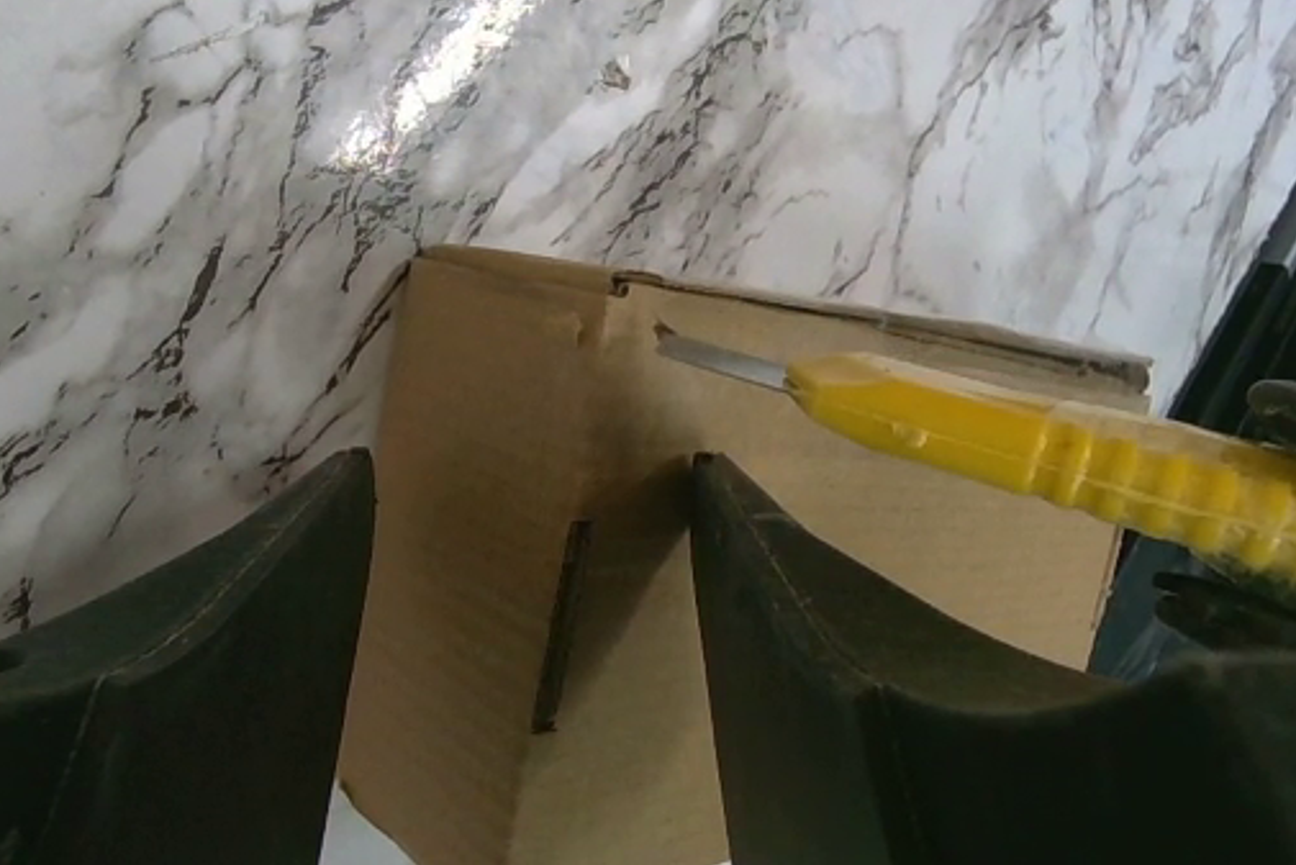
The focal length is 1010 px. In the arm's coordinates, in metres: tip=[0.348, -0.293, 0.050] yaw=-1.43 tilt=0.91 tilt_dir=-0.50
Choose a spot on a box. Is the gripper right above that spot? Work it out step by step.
Box: pixel (529, 714)
Spot straight below the gripper: (525, 475)
Error right in the image ~ -0.011 m
Error up in the image ~ -0.028 m
Image right, in the arm's axes = (cos(yaw), sin(yaw)) = (cos(-1.43), sin(-1.43)) = (0.140, -0.990)
Image up, in the arm's axes = (-sin(yaw), cos(yaw)) = (0.990, 0.140)
Move = error right * image right + error up * image up = -0.011 * (0.140, -0.990) + (-0.028) * (0.990, 0.140) = (-0.029, 0.007) m
Goal = tip + move = (0.348, -0.293) + (-0.029, 0.007) = (0.319, -0.286) m
Length of the move = sqrt((-0.029)**2 + 0.007**2) = 0.030 m
Lined up (within 0.02 m)? 0.030 >= 0.02, so no
